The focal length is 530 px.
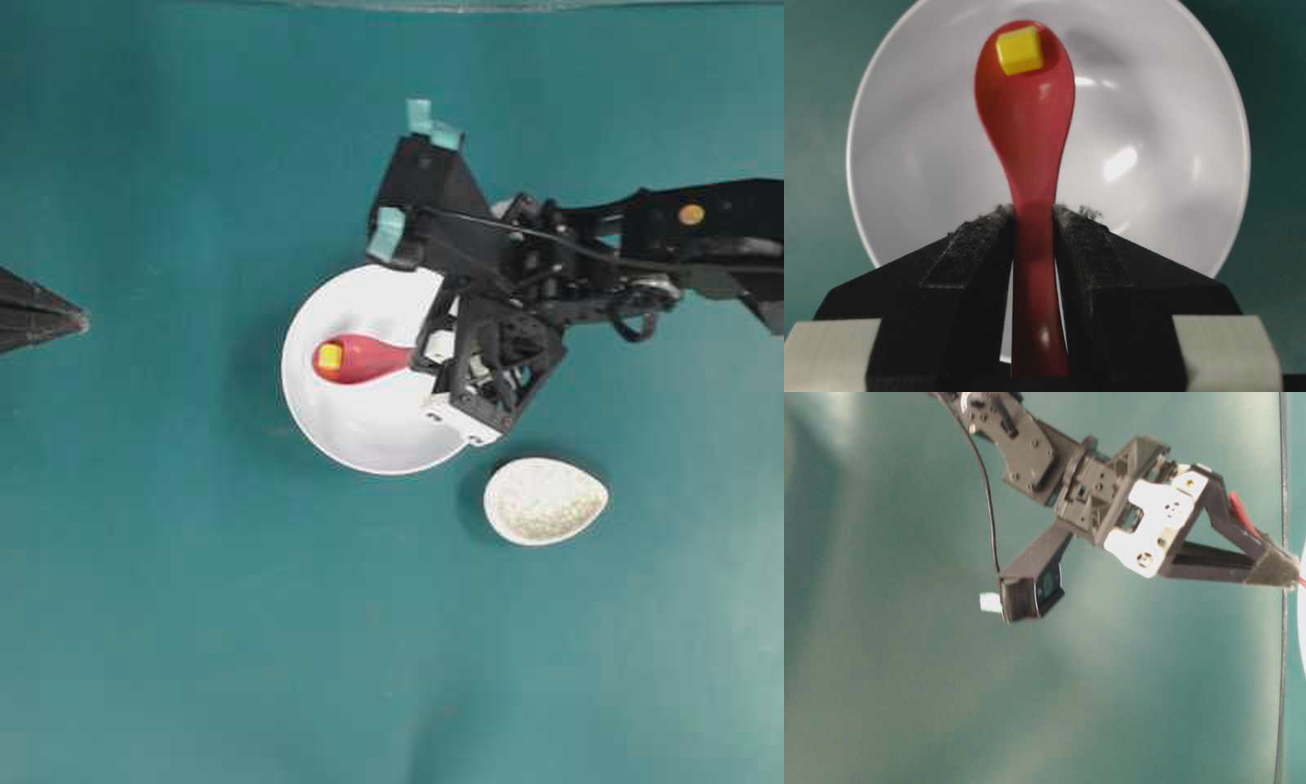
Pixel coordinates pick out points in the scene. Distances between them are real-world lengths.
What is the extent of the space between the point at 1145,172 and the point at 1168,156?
0.047 ft

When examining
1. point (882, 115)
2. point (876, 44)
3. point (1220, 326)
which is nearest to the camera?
point (1220, 326)

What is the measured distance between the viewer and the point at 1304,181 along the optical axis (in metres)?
0.241

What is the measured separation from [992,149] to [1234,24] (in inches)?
4.94

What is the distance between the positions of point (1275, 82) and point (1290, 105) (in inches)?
0.48

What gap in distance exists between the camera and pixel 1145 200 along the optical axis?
0.795 feet

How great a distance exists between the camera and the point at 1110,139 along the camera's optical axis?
24.7cm

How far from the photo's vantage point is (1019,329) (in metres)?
0.153

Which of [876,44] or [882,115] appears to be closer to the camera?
[882,115]

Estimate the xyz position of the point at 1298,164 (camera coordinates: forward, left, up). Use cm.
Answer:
(24.1, -11.7, 1.8)

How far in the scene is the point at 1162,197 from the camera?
0.235 m

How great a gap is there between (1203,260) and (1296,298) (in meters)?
0.073

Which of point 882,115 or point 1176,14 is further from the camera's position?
point 882,115

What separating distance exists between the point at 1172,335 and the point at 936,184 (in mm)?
181

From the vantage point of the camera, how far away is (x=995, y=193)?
255 mm

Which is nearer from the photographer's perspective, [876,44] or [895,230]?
[895,230]

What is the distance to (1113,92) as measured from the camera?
0.787ft

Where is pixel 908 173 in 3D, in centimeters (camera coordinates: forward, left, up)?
(23.1, 5.8, 1.3)

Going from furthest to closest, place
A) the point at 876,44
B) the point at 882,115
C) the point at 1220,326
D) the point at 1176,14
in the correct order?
the point at 876,44 > the point at 882,115 > the point at 1176,14 > the point at 1220,326

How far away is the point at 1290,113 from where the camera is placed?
0.240 metres

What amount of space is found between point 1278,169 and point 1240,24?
6.8 cm

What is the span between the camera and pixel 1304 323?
243mm

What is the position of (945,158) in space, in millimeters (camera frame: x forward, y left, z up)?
(245, 44, 21)
